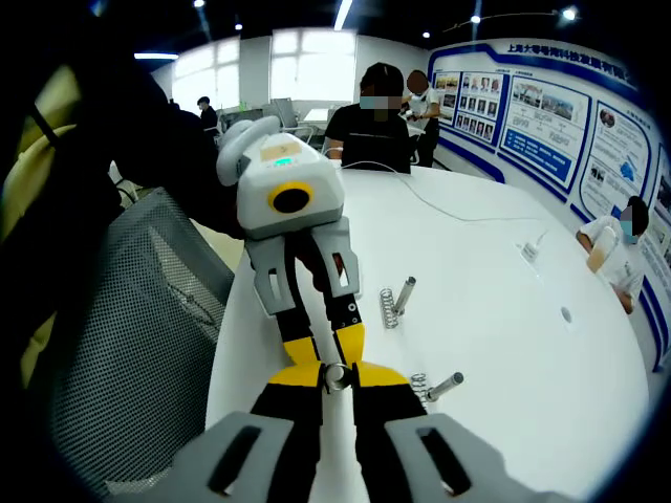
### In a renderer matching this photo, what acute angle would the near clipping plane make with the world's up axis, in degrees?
40

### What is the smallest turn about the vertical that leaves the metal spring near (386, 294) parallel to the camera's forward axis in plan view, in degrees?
3

